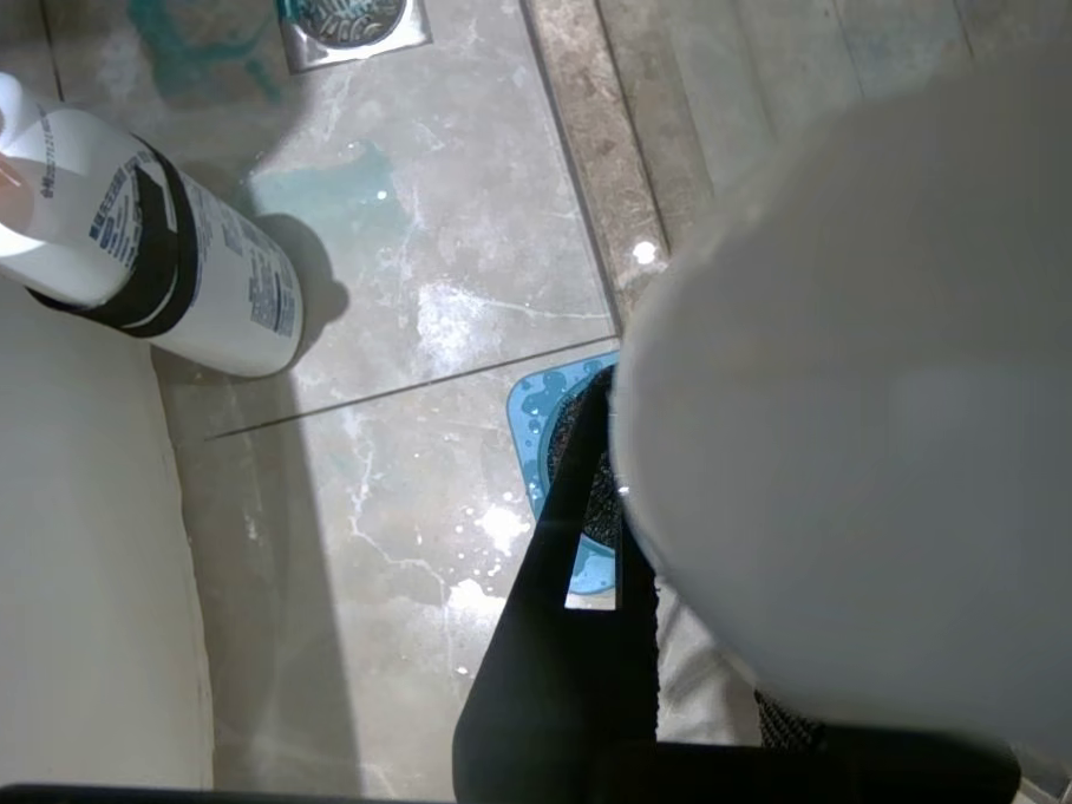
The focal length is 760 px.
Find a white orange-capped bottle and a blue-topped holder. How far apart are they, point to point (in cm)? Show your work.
White orange-capped bottle: at (148, 247), depth ≈ 33.8 cm
Blue-topped holder: at (530, 414), depth ≈ 33.3 cm
Offset in the image plane ≈ 18.9 cm
Depth offset = 33.8 - 33.3 = 0.5 cm
Straight-line distance = √(offset in the image plane² + depth offset²) = √(18.9² + 0.5²) = 18.9 cm
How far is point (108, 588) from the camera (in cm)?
40.8
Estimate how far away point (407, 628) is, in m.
0.493
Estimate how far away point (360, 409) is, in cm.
50.7
